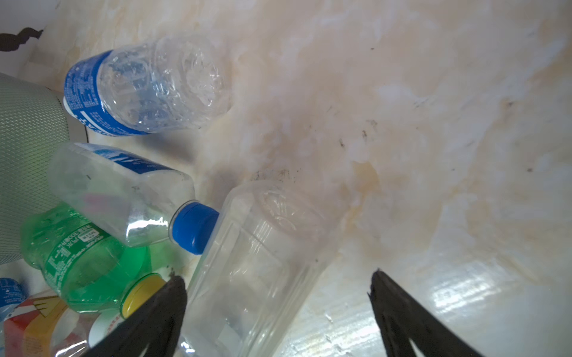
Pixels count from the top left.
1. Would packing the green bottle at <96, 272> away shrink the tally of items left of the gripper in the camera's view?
yes
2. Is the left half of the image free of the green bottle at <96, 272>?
no
